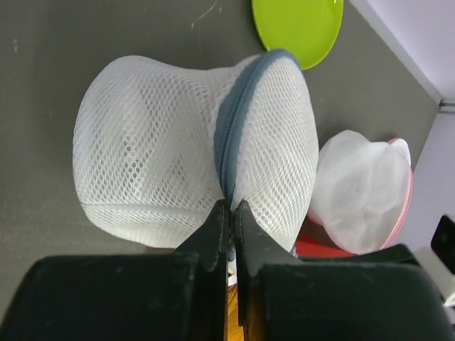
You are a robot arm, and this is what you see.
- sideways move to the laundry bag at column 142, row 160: Left 2.1 in.
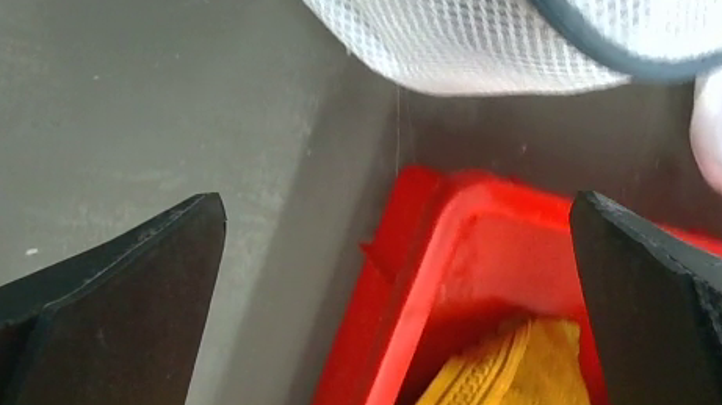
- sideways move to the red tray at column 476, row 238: Right 1.8 in.
